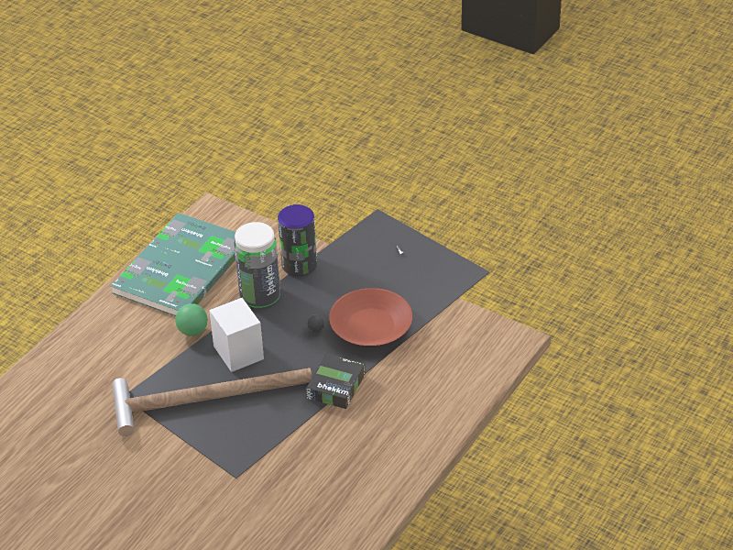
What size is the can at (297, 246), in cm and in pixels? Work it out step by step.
Physical size ≈ 13.2 cm
Edges: (295, 204), (299, 275)
Size in the image = √((299 - 295)² + (275 - 204)²) = 71 px
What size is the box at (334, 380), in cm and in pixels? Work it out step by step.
Physical size ≈ 7.6 cm
Edges: (314, 375), (358, 387)
Size in the image = √((358 - 314)² + (387 - 375)²) = 46 px
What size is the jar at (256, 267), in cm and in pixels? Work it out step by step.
Physical size ≈ 15.7 cm
Edges: (253, 222), (260, 307)
Size in the image = √((260 - 253)² + (307 - 222)²) = 85 px
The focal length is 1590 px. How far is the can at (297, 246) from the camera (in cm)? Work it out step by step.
Depth = focal length · physical size / size in the image = 1590 · 13.2 / 71 = 295.6 cm
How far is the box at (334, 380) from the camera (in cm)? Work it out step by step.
Depth = focal length · physical size / size in the image = 1590 · 7.6 / 46 = 262.7 cm
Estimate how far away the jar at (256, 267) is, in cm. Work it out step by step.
Depth = focal length · physical size / size in the image = 1590 · 15.7 / 85 = 293.7 cm
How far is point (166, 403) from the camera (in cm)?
266.3
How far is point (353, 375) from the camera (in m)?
2.686
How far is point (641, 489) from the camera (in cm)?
334.0
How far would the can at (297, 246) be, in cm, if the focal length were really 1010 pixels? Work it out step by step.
Depth = focal length · physical size / size in the image = 1010 · 13.2 / 71 = 187.8 cm
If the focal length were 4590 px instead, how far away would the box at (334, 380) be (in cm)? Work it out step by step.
Depth = focal length · physical size / size in the image = 4590 · 7.6 / 46 = 758.3 cm
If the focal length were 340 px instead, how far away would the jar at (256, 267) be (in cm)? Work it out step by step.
Depth = focal length · physical size / size in the image = 340 · 15.7 / 85 = 62.8 cm
